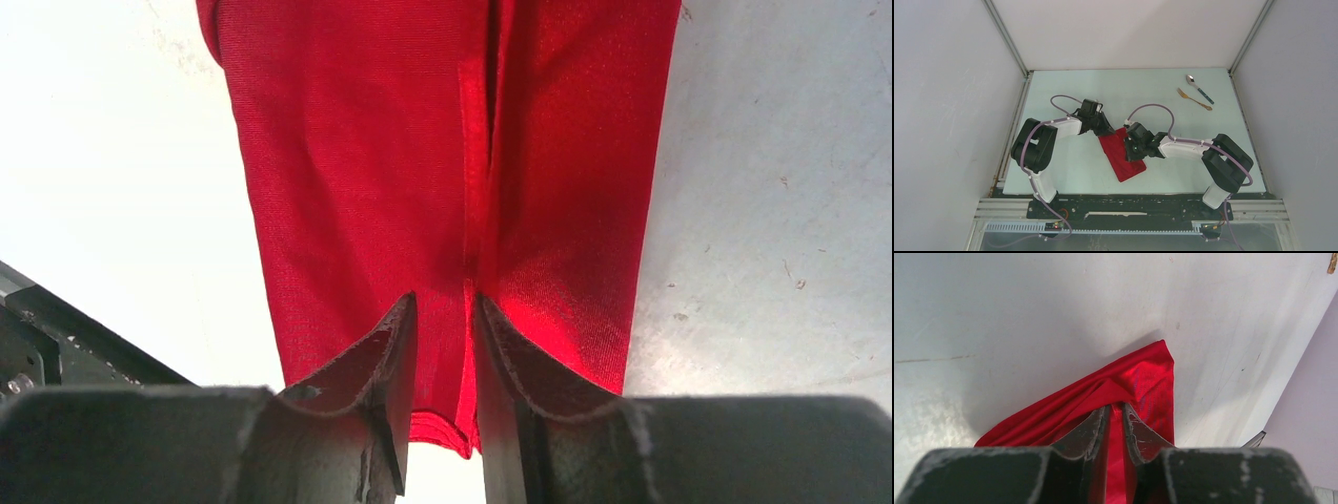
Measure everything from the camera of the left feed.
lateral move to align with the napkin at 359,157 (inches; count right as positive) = -1.2
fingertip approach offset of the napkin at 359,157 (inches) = 1.6
